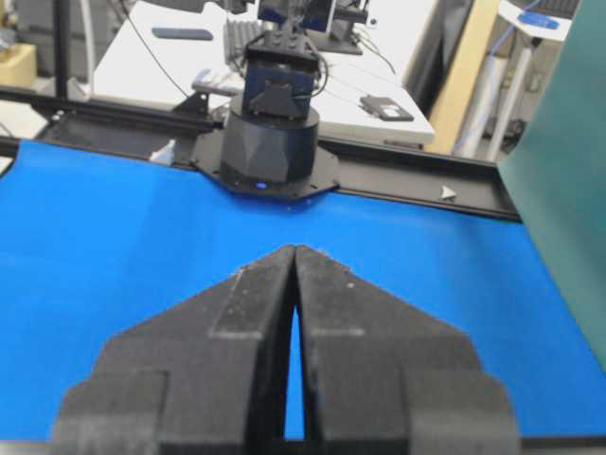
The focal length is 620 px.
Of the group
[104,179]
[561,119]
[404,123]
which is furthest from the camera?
[404,123]

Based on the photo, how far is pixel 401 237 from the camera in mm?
760

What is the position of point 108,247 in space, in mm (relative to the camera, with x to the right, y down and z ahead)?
(-197, 12, 635)

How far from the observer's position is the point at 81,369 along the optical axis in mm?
494

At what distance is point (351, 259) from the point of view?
0.70m

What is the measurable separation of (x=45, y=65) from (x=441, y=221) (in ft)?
9.61

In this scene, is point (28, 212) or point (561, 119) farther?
point (561, 119)

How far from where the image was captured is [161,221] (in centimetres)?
69.4

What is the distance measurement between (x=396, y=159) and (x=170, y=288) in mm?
484

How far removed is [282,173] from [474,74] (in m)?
2.18

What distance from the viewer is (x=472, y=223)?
82.4 cm

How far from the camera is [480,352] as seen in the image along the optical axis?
60.3 cm

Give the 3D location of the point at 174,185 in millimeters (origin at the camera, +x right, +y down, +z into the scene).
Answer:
(-155, -63, 767)

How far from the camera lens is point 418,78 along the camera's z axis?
283.9 centimetres

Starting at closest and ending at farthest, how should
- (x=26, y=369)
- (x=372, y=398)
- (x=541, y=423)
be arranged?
(x=372, y=398), (x=26, y=369), (x=541, y=423)

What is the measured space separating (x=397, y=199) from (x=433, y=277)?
16.7 centimetres

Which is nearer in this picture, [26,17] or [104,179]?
[104,179]

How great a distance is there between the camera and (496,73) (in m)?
2.71

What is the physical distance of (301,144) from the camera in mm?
783

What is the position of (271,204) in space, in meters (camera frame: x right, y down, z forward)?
(-0.035, -0.040, 0.772)

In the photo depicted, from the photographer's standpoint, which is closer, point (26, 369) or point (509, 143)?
point (26, 369)

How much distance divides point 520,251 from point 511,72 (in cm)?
225.5

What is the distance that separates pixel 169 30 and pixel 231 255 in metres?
0.93
